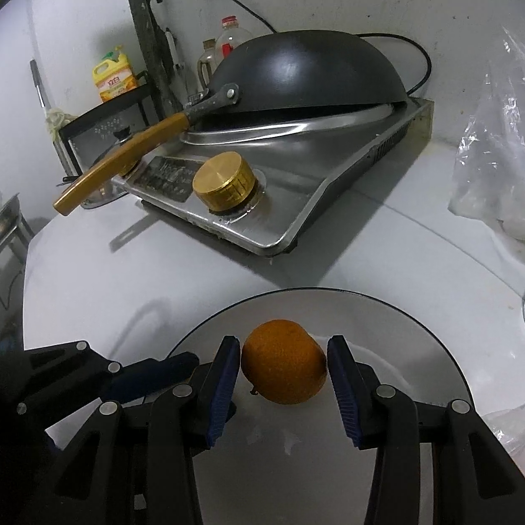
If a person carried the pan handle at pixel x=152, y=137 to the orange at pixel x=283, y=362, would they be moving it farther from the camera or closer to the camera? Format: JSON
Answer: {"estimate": "closer"}
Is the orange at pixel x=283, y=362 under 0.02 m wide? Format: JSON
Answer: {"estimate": false}
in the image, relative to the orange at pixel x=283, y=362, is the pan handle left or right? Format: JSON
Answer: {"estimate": "left"}
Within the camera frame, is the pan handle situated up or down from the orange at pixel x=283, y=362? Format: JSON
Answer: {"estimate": "up"}
